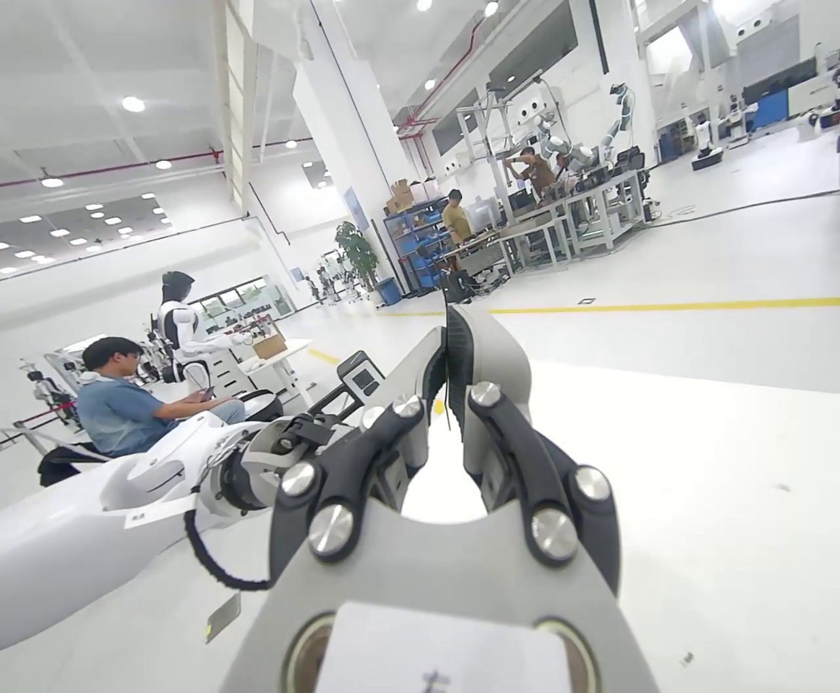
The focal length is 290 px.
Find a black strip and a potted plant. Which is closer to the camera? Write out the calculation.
Black strip: at (605, 65), depth ≈ 515.3 cm
Potted plant: at (351, 241), depth ≈ 570.8 cm
Comparison: 515.3 < 570.8
Answer: black strip
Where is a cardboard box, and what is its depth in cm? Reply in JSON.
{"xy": [270, 347], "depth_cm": 272.9}
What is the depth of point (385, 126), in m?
5.115
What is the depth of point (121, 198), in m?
5.663
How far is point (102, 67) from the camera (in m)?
3.983
